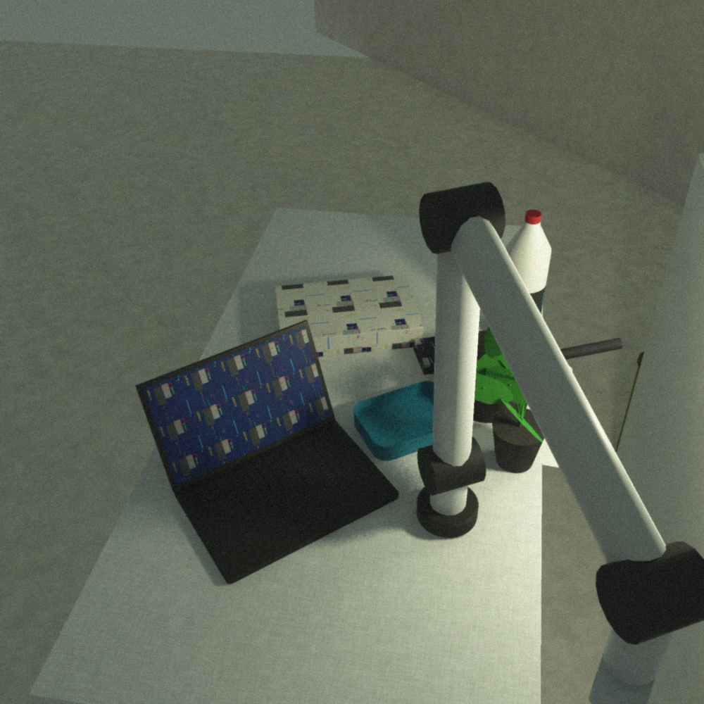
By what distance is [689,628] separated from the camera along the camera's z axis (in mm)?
1604

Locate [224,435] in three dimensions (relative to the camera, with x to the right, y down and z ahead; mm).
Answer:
(-228, 149, 1452)

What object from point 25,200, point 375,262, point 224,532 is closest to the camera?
point 224,532

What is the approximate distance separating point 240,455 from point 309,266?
65.8cm

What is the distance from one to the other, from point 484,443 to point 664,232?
2.750 metres

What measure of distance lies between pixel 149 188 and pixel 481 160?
1.805 metres

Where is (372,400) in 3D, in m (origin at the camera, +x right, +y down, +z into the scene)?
(0.040, 0.095, 1.569)

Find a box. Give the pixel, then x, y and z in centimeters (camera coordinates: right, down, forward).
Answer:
(353, 314), at (0.2, -8.1, 174.6)

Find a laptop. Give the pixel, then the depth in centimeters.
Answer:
(260, 451), 149.0 centimeters

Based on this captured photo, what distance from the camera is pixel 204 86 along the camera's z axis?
537.8 cm

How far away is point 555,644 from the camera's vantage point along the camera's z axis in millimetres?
2223

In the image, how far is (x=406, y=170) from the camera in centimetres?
440.1

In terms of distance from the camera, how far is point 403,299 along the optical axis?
1.784 meters

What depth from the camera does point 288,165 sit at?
14.673 ft

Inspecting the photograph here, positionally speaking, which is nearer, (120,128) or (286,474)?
(286,474)

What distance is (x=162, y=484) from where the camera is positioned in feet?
4.762

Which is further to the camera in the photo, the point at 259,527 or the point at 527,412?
the point at 527,412

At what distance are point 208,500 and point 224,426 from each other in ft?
0.441

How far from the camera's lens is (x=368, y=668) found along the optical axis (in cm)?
117.4
